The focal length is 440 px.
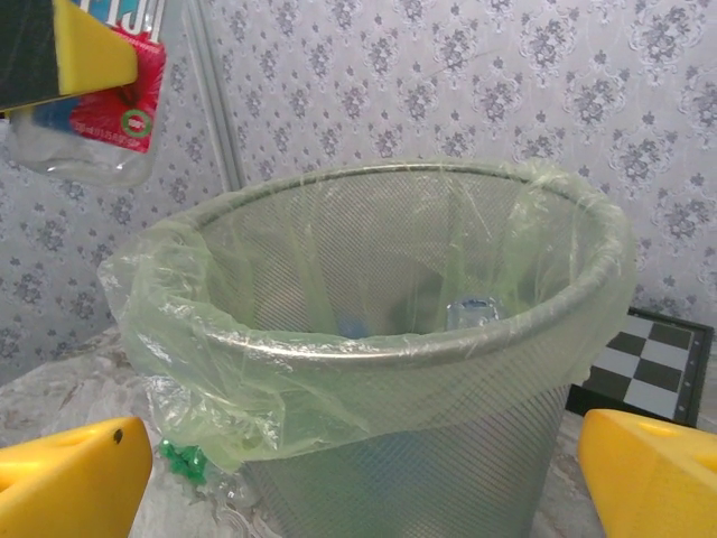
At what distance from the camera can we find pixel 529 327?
6.42 inches

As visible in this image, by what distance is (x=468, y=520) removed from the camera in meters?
0.237

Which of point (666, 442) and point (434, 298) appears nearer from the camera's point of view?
point (666, 442)

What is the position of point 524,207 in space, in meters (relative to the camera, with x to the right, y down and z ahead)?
(0.113, -0.042, 0.298)

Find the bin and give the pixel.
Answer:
(392, 336)

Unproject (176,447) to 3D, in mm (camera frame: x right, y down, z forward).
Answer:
(-178, 173, 421)

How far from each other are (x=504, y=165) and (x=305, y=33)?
50.6cm

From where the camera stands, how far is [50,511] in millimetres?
67

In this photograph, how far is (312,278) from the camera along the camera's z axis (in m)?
0.390

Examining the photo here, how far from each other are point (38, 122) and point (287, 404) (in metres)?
0.158

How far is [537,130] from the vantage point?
556 millimetres

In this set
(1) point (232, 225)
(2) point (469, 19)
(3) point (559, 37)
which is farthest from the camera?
(2) point (469, 19)

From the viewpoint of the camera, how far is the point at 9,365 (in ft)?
2.182

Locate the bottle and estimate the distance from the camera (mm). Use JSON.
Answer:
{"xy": [101, 112], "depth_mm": 194}

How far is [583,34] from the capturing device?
19.09 inches

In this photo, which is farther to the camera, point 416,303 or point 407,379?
point 416,303

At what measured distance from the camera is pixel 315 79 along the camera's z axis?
28.21 inches

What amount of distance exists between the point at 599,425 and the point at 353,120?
68.4 cm

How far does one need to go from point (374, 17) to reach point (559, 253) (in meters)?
0.494
